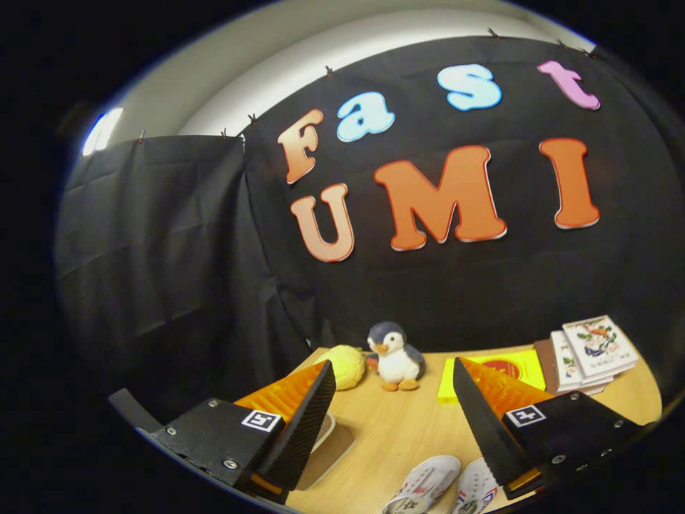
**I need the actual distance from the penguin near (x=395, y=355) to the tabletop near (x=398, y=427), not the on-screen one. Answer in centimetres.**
approx. 22.5 centimeters

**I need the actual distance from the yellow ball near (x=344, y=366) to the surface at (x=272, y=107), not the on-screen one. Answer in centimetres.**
approx. 146.0 centimeters

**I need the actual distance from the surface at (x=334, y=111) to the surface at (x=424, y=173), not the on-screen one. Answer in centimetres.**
approx. 51.4 centimeters

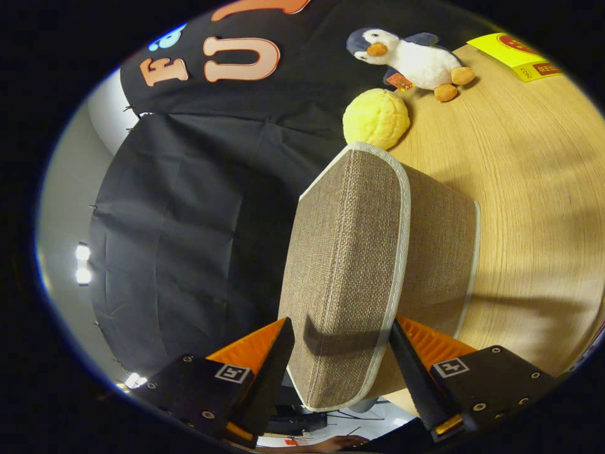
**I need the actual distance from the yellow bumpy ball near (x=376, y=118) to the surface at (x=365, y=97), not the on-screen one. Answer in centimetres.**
approx. 7.2 centimeters

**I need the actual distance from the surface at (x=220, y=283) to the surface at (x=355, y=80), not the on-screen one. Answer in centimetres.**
approx. 108.9 centimeters

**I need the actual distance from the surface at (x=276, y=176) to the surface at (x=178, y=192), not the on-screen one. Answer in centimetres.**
approx. 50.9 centimeters

